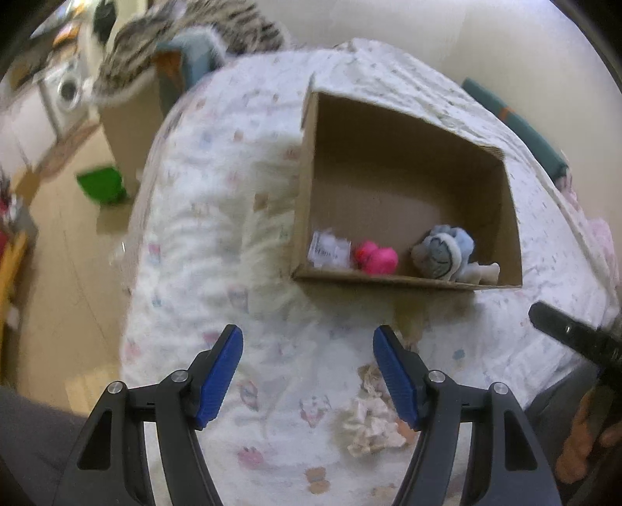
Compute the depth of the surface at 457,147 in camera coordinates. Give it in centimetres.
Roughly 24.0cm
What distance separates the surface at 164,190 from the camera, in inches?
Roughly 10.4in
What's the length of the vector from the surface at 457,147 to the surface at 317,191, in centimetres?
Roughly 20.0cm
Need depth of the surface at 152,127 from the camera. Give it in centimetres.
Roughly 51.5cm
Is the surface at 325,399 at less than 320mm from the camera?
Yes
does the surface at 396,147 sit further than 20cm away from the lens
Yes
